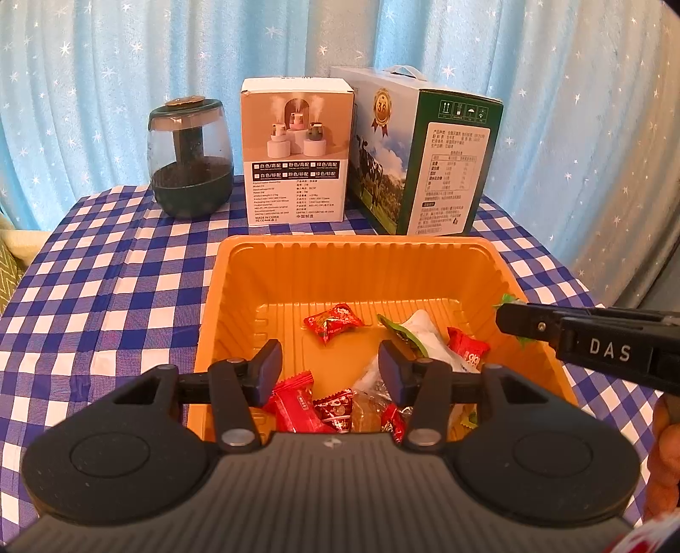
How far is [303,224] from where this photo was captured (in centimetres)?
43.0

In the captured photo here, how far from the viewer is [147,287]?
0.314m

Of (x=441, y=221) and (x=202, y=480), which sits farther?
(x=441, y=221)

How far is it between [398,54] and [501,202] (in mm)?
452

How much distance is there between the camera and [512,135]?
615 mm

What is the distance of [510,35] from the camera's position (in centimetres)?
47.8

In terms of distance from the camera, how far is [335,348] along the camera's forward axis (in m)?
0.277

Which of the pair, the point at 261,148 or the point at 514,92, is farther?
the point at 514,92

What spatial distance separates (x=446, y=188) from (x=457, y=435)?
0.271 m

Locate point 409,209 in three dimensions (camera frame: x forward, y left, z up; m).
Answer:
(0.359, -0.092, 0.069)

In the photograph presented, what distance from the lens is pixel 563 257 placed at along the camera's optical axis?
34.14 inches

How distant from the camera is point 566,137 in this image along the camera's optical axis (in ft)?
1.888

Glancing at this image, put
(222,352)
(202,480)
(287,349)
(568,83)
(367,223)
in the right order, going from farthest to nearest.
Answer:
(568,83) > (367,223) > (287,349) > (222,352) > (202,480)

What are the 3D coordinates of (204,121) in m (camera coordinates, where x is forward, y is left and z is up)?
(0.364, 0.169, 0.196)

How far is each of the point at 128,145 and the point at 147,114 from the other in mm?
108

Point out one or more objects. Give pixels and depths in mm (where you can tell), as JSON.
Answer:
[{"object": "white packet", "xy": [425, 330], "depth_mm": 262}, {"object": "white humidifier box", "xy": [296, 158], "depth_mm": 372}, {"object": "dark glass jar", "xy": [189, 158]}, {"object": "red candy", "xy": [334, 321], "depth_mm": 279}, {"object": "green milk carton", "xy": [421, 158], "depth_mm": 317}, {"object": "orange plastic tray", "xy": [353, 264], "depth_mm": 295}]

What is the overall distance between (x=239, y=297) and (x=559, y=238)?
2.984ft

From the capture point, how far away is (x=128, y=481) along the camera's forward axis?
3.9cm
